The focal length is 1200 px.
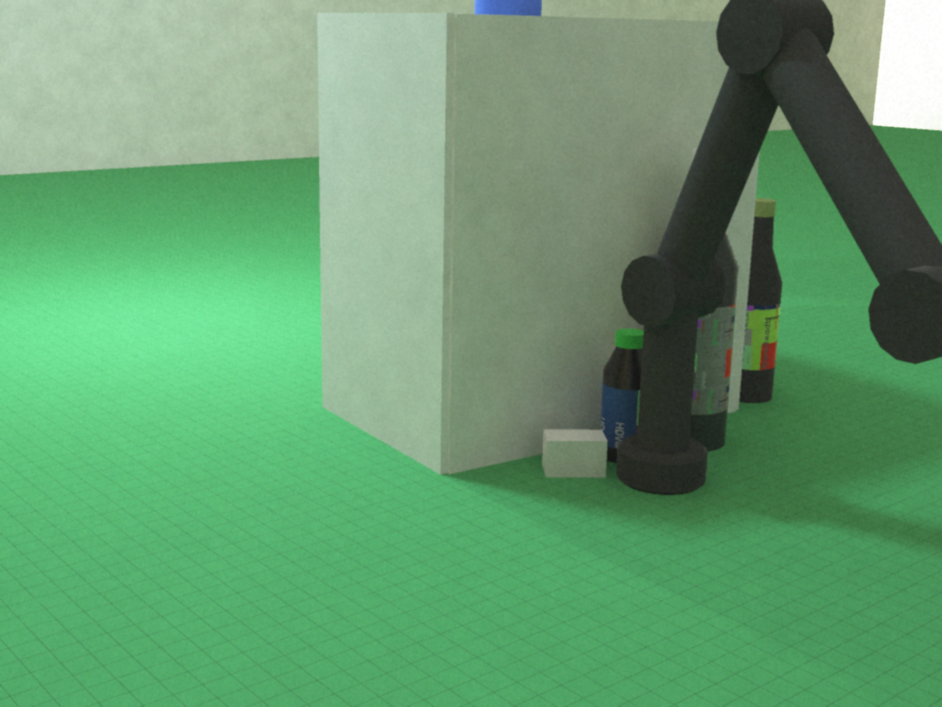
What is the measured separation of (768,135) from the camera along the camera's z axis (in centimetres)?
516.3

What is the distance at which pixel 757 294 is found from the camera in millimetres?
1349

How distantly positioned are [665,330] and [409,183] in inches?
10.76

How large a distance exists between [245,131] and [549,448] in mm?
2849

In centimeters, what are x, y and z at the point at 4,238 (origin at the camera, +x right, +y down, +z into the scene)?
(-91.1, -22.3, 233.2)

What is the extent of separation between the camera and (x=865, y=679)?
2.592ft

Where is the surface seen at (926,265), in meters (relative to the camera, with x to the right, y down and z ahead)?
(0.313, -0.060, 0.821)

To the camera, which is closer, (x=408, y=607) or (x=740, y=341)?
(x=408, y=607)

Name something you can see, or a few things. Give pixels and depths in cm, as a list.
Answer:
- block (574,453): 113.4 cm

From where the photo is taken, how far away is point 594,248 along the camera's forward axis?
1.179m

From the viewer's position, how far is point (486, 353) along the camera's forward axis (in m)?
1.133

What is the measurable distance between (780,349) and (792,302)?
12.39 inches

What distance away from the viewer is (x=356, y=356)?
1.252m

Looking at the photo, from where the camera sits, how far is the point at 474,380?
113.3cm

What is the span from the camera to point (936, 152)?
4.554 metres

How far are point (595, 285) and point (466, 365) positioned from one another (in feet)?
0.540

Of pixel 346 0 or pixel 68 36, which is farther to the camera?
pixel 346 0

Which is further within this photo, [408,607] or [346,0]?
[346,0]
